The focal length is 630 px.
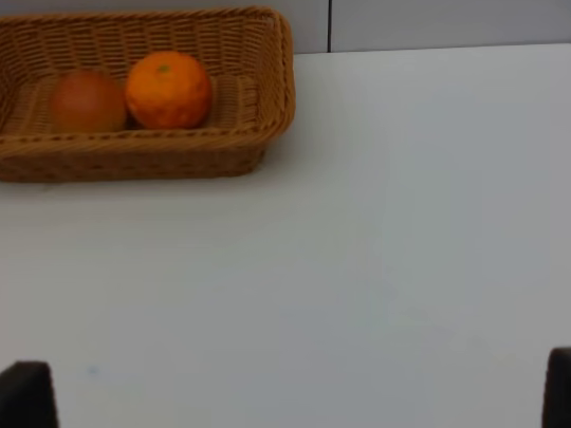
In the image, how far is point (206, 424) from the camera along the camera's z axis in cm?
39.4

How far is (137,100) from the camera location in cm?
54.1

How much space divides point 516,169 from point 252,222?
22.8cm

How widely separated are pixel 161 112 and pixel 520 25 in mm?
380

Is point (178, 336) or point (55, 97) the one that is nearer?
point (178, 336)

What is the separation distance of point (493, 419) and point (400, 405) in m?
0.06

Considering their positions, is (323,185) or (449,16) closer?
(323,185)

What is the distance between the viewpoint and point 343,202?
525 mm

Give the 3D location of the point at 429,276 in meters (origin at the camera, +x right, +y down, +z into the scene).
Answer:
(0.106, 0.046, 0.467)

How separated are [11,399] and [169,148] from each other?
39.3 centimetres

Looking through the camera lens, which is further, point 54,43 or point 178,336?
point 54,43

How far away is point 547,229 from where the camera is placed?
49.5 centimetres

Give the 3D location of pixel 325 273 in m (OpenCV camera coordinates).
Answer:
(0.030, 0.044, 0.474)

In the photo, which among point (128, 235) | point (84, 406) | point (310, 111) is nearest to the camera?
point (84, 406)

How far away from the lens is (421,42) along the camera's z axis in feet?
2.21

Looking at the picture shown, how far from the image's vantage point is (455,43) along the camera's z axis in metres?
0.68

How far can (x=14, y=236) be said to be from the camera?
512 millimetres

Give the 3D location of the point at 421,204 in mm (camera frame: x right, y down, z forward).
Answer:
(110, -8, 520)

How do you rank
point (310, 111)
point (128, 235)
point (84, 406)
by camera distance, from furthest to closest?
point (310, 111) → point (128, 235) → point (84, 406)

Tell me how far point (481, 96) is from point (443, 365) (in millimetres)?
303

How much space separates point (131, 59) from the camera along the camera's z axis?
2.087ft

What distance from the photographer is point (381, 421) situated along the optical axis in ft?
1.28

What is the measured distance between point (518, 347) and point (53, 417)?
0.37 metres
